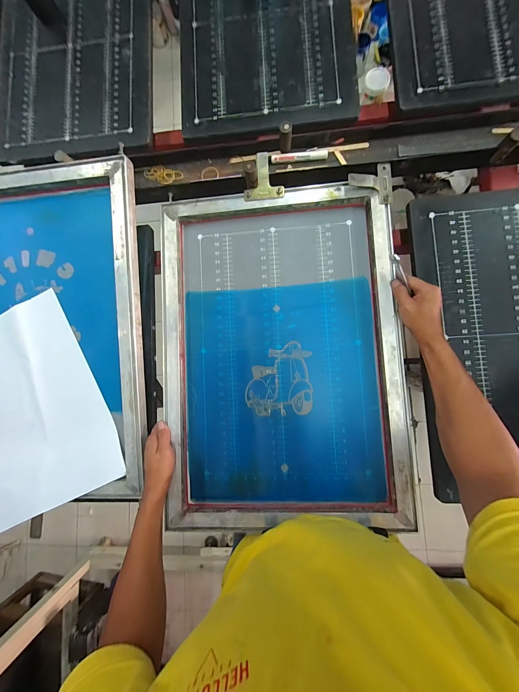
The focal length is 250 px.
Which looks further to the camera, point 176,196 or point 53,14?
point 53,14

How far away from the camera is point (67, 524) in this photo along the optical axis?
59.81 inches

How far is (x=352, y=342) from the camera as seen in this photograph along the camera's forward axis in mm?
504

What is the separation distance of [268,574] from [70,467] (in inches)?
19.18

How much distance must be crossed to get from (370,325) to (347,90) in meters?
0.527

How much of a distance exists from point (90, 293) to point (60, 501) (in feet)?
1.461

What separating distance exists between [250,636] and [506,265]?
0.706m

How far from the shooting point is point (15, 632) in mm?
947

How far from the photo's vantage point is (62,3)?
0.644 metres

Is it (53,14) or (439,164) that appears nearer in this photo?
(53,14)

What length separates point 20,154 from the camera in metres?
0.623

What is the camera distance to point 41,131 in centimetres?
62.1

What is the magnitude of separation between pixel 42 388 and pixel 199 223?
0.493 meters

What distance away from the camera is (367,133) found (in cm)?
52.4

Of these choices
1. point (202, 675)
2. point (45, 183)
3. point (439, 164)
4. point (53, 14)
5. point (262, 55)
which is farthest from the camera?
point (439, 164)

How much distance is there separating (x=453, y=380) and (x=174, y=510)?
55.6 centimetres

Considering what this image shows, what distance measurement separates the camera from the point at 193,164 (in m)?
0.565

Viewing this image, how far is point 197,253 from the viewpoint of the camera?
0.549m

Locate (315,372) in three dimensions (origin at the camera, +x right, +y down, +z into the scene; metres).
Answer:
(0.113, 0.054, 0.506)

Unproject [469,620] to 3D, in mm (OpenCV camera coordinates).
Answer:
(157, 206, 187)

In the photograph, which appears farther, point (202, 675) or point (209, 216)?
point (209, 216)

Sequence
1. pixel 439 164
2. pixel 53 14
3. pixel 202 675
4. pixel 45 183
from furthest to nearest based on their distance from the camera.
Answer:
pixel 439 164 > pixel 53 14 > pixel 45 183 > pixel 202 675

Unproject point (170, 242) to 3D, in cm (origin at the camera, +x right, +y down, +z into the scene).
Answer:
(-18.8, -22.1, 53.1)
